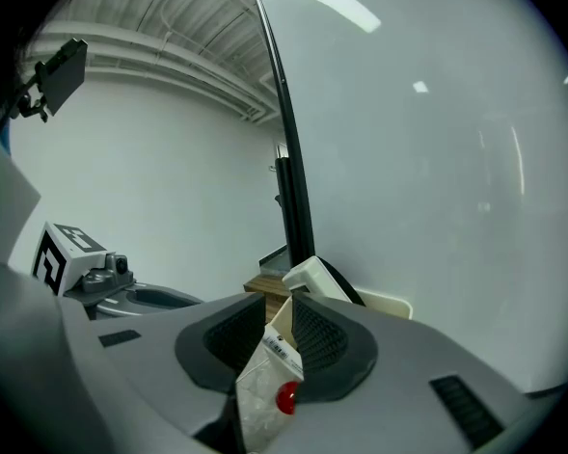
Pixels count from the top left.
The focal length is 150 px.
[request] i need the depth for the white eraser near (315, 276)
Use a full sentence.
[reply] The scene depth at the white eraser near (315, 276) is 0.13 m.
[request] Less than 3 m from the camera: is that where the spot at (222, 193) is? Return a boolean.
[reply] true
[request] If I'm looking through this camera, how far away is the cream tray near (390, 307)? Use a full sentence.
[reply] The distance between the camera and the cream tray near (390, 307) comes out to 0.12 m.
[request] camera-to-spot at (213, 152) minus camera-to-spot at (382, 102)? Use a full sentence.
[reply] The extra depth of the spot at (213, 152) over the spot at (382, 102) is 1.35 m.
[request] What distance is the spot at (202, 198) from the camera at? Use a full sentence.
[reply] Measured from the camera, the spot at (202, 198) is 1.33 m away.
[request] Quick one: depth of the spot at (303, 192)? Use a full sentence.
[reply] In this image, the depth of the spot at (303, 192) is roughly 0.18 m.
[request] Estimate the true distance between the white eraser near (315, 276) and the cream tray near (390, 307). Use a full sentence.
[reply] From the white eraser near (315, 276) to the cream tray near (390, 307) it is 0.09 m.
